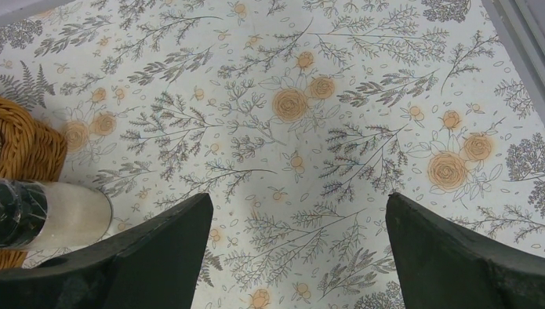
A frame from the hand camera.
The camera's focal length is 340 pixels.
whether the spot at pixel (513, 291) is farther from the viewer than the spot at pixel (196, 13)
no
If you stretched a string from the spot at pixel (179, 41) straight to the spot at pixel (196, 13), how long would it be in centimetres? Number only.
4.0
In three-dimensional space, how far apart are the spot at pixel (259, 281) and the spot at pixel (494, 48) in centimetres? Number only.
35.6
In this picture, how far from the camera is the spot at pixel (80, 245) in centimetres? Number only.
37.7
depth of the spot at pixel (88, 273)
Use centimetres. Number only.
6.9
